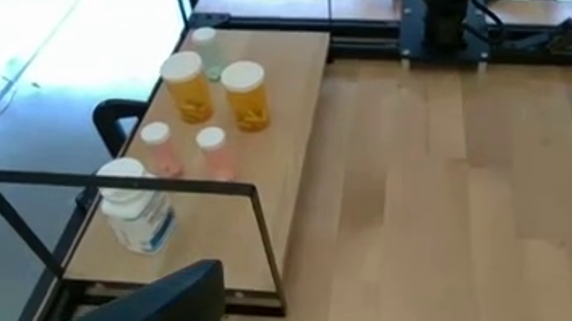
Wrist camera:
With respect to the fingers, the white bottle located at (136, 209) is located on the left.
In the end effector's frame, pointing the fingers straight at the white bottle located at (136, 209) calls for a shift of 20 centimeters left and 11 centimeters down.
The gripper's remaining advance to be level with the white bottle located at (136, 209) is 31 centimeters.
